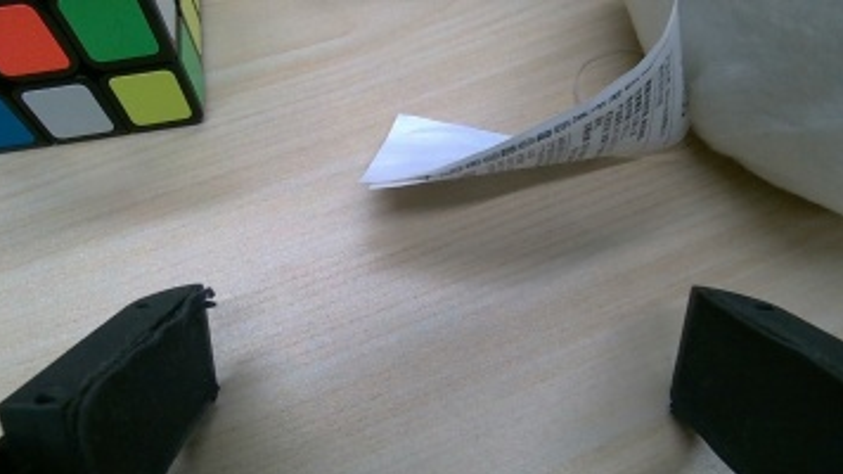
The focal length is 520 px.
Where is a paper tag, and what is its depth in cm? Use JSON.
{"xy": [631, 122], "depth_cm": 10.8}
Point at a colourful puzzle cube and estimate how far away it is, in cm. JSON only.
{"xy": [36, 74], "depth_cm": 10.9}
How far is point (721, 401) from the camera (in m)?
0.078
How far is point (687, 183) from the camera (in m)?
0.123
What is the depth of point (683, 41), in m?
0.105
